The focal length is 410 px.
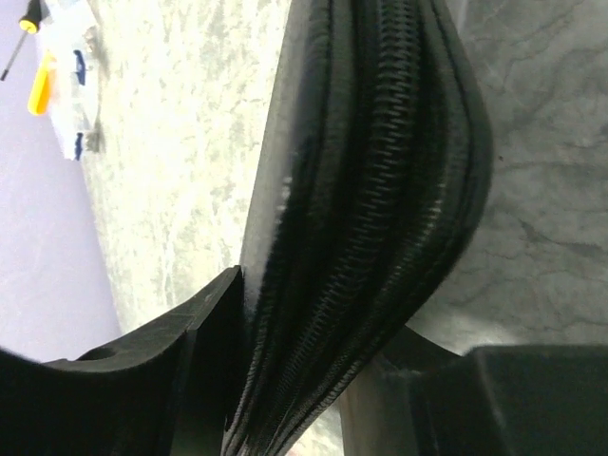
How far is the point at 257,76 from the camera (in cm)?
20.8

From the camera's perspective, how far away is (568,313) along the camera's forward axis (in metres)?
0.112

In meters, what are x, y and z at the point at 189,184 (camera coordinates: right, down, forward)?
(-0.088, -0.033, 0.315)

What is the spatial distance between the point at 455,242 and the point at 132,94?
37.4 cm

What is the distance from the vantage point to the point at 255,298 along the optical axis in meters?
0.101

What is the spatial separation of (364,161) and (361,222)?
13 millimetres

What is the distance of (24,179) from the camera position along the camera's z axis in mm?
665

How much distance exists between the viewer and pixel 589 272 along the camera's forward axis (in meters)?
0.106

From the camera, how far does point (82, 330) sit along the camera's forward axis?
72.4 centimetres

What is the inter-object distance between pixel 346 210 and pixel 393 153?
1.5 centimetres

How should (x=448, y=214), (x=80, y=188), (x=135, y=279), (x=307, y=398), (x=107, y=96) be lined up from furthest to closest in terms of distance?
(x=80, y=188), (x=135, y=279), (x=107, y=96), (x=307, y=398), (x=448, y=214)

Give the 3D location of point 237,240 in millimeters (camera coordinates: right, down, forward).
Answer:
(-43, 8, 267)

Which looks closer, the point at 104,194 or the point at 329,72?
the point at 329,72

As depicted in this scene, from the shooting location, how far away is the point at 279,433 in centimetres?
11.8

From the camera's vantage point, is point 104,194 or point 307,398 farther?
point 104,194

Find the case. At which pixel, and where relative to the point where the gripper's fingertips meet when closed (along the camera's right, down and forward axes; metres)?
(367, 191), offset (0.020, -0.026, -0.064)

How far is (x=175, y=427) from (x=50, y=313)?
752mm

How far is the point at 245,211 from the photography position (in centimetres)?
25.1
